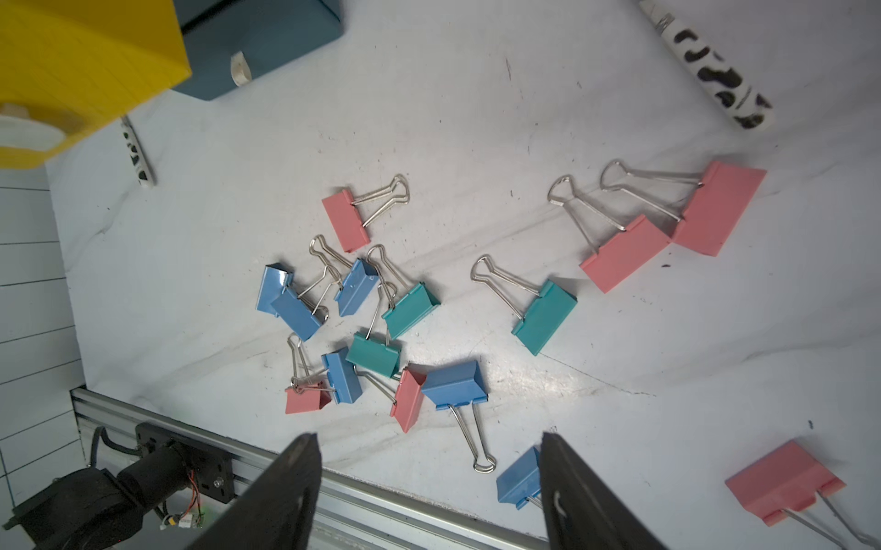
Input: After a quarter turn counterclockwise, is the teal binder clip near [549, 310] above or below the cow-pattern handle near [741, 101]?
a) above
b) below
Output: b
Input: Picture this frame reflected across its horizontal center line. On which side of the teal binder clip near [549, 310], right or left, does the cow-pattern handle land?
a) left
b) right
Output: b
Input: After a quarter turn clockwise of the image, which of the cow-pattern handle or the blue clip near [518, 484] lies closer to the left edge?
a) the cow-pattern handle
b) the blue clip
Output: b
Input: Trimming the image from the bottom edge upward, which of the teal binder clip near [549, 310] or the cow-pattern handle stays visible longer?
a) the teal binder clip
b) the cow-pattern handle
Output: b
